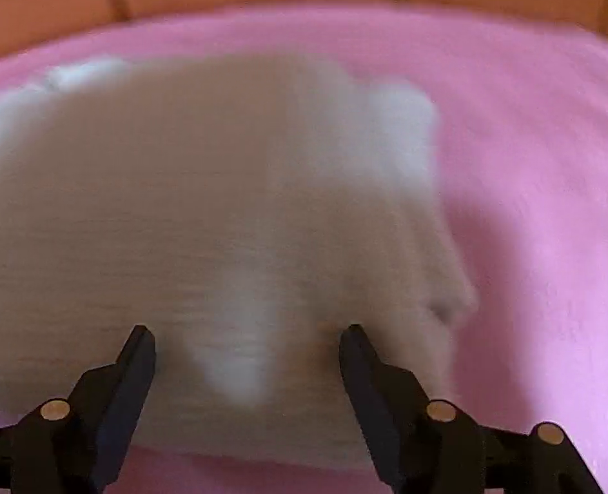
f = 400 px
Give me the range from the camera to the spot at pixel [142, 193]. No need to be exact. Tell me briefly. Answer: Depth: 17 centimetres.
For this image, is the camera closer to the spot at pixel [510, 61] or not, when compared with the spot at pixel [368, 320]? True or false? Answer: false
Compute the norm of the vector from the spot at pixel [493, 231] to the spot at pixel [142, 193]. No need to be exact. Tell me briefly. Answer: Around 18 centimetres, point to point.
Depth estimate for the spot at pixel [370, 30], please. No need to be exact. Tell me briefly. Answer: The camera is 40 centimetres from the spot at pixel [370, 30].
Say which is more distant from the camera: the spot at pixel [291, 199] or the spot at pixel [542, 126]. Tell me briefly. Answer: the spot at pixel [542, 126]
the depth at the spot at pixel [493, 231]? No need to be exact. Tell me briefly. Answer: Looks like 20 centimetres.
